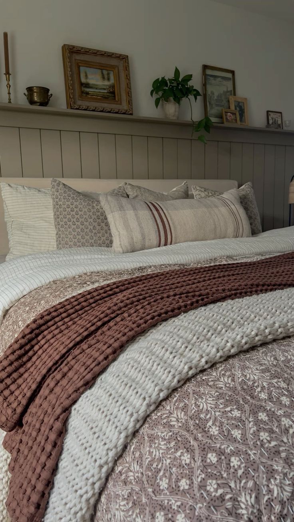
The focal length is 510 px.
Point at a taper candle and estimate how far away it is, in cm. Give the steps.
Location: (6, 52)
Endpoints: (5, 32), (8, 74)
Span in pixels = sqrt((8 - 5)^2 + (74 - 32)^2) = 42 px
Actual span ≈ 26.1 cm
Depth = focal length * actual span / span in pixels = 510 * 26.1 / 42 = 316.9 cm
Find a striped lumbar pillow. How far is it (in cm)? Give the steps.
Location: (173, 221)
Endpoints: (110, 224), (246, 217)
Span in pixels = sqrt((246 - 110)^2 + (224 - 217)^2) = 136 px
Actual span ≈ 76.9 cm
Depth = focal length * actual span / span in pixels = 510 * 76.9 / 136 = 288.4 cm
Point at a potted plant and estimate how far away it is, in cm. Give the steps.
Location: (176, 97)
Endpoints: (161, 78), (205, 142)
Span in pixels = sqrt((205 - 161)^2 + (142 - 78)^2) = 78 px
Actual span ≈ 57.6 cm
Depth = focal length * actual span / span in pixels = 510 * 57.6 / 78 = 376.6 cm
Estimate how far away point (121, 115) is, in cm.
356.8
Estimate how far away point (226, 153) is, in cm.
417.2
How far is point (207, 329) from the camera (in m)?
1.68
